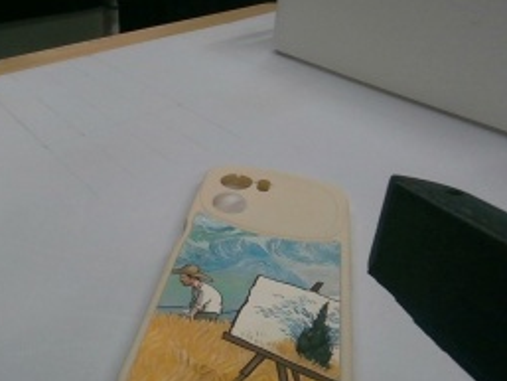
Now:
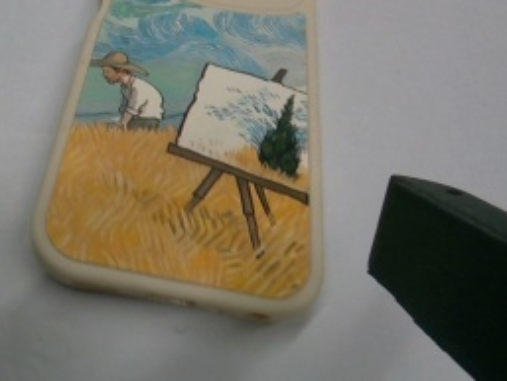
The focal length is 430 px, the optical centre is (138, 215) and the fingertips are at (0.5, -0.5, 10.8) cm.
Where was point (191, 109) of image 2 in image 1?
[243, 308]
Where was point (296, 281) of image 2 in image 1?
out of view
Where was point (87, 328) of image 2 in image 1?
out of view
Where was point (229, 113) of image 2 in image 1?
[273, 313]
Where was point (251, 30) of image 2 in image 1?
[295, 252]
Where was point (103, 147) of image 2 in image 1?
[174, 330]
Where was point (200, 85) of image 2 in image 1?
[251, 291]
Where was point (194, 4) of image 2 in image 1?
[251, 233]
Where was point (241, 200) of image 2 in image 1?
out of view
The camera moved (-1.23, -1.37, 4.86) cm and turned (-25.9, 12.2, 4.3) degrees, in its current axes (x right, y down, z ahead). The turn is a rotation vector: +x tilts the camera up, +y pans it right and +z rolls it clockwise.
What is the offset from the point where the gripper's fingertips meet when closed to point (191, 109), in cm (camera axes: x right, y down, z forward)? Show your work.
Match in image 1: (243, 308)
Lens distortion: small
Without the rotation = (243, 308) rotated by (25.9, -12.2, -4.3) degrees = (148, 105)
Parallax in x = 148 − 191 = -43 px
Pixels from centre = 148 − 138 = 10 px
Depth = (focal length × move right − pixels from centre × move ahead) / parallax = (430 × (-1.23) − 10 × 4.86) / (-43) = (-528.9 − 48.6) / (-43) = -577.5 / (-43) = 13.4 cm
Right of the camera = (x − centre x) × depth / focal length = (191 − 138) × 13.4 / 430 = 1.7 cm
Down from the camera = (y − centre y) × depth / focal length = (109 − 215) × 13.4 / 430 = -3.3 cm
From the fingertips = (right, down, depth) − fingertips = (1.7, -3.3, 13.4) − (0.5, -0.5, 10.8) = (1.2, -2.8, 2.6) cm
Would closing now pinch that exact spot? no
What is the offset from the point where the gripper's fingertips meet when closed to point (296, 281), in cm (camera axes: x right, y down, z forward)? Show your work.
Match in image 1: out of view, so can't triangulate
Depth ≈ 11.5 cm
Right of the camera = (x − centre x) × depth / focal length = (296 − 138) × 11.5 / 430 = 4.2 cm
Down from the camera = (y − centre y) × depth / focal length = (281 − 215) × 11.5 / 430 = 1.8 cm
From the fingertips = (right, down, depth) − fingertips = (4.2, 1.8, 11.5) − (0.5, -0.5, 10.8) = (3.7, 2.3, 0.7) cm
Would closing now pinch that exact spot? no
